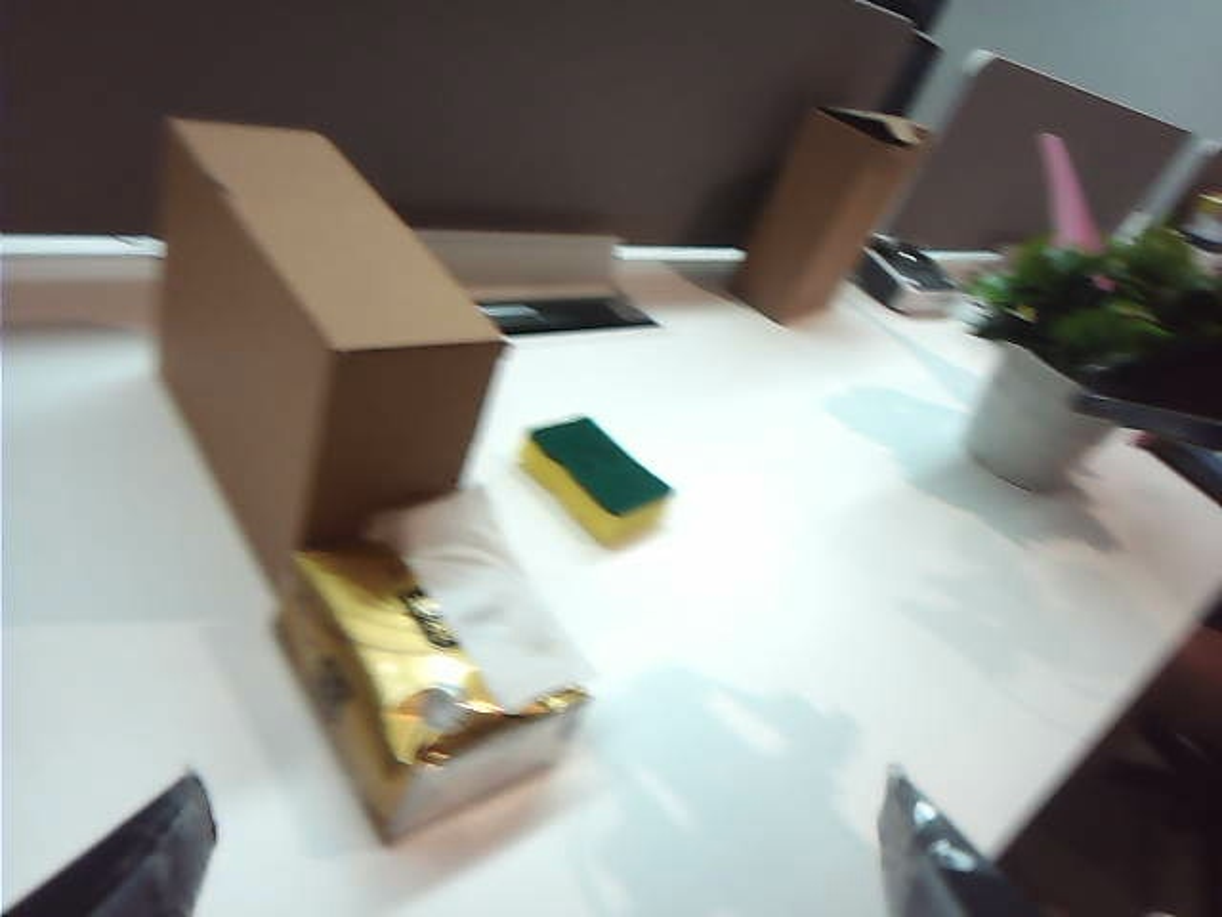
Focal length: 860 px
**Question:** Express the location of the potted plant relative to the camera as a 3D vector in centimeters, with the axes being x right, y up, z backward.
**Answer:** 44.5, 15.1, -87.3

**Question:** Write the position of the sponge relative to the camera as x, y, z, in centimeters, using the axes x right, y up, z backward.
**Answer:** -1.0, -2.5, -61.5

